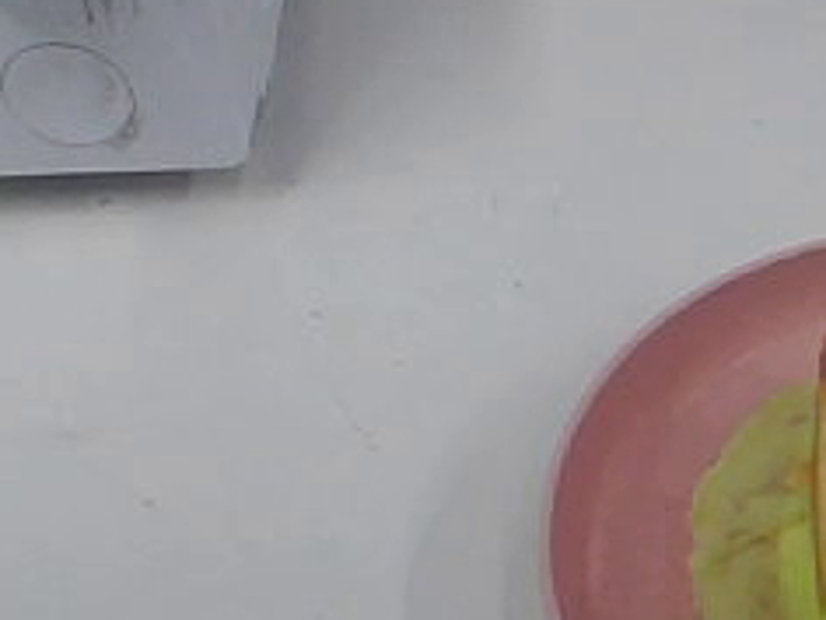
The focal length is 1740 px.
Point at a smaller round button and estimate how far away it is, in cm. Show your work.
Location: (71, 99)
Edges: (1, 94), (131, 94)
Apparent size = 131 - 1 = 130 px
Actual size ≈ 3.6 cm
Distance = focal length × actual size / apparent size = 1740 × 3.6 / 130 = 48.2 cm
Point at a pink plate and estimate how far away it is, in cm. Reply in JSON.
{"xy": [663, 415], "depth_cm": 45.4}
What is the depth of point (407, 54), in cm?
57.8
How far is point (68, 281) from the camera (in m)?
0.515
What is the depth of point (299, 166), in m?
0.544
